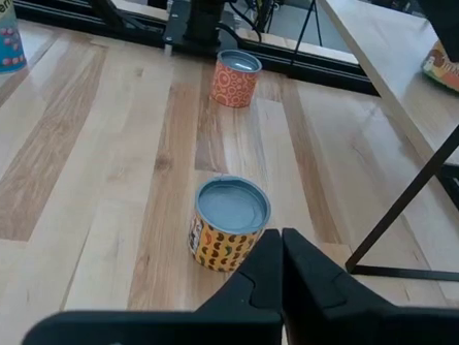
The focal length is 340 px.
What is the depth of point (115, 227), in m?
0.303
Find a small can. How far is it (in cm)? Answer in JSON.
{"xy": [232, 205], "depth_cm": 28.8}
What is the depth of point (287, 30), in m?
2.610
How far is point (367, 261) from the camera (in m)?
0.348
